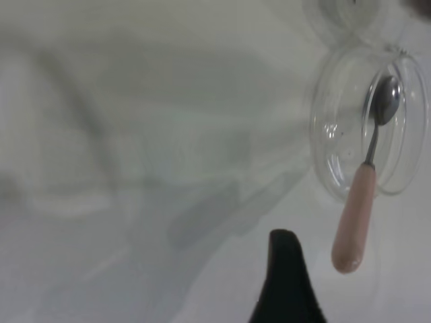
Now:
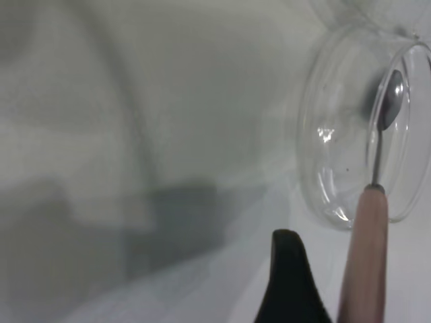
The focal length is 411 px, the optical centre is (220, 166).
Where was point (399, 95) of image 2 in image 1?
[395, 96]
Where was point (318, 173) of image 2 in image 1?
[328, 159]
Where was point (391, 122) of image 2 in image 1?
[390, 118]
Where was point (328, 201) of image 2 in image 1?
[337, 182]
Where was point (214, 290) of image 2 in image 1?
[252, 241]
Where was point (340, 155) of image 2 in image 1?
[345, 146]
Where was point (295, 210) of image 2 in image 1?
[311, 187]
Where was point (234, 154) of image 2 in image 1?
[263, 144]
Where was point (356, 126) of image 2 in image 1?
[358, 122]
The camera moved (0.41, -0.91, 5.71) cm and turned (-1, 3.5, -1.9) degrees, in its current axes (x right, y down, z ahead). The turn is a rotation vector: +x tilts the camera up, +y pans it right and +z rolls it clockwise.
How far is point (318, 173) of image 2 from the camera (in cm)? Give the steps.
In image 1: (328, 159)
Lens distortion: small
Without the rotation = (328, 159) rotated by (1, -3.5, 1.9) degrees = (302, 155)
Shift in y = 155 − 173 = -18 px
Pixels from centre = 155 − 166 = -11 px
Depth = (focal length × move down − pixels from centre × move ahead) / shift = (411 × (-0.91) − (-11) × 5.71) / (-18) = (-374.01 − (-62.81)) / (-18) = -311.2 / (-18) = 17.3 cm
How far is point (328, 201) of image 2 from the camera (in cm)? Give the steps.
In image 1: (337, 182)
Lens distortion: small
Without the rotation = (337, 182) rotated by (1, -3.5, 1.9) degrees = (310, 178)
Shift in y = 178 − 201 = -23 px
Pixels from centre = 178 − 166 = 12 px
Depth = (focal length × move down − pixels from centre × move ahead) / shift = (411 × (-0.91) − 12 × 5.71) / (-23) = (-374.01 − 68.52) / (-23) = -442.53 / (-23) = 19.2 cm
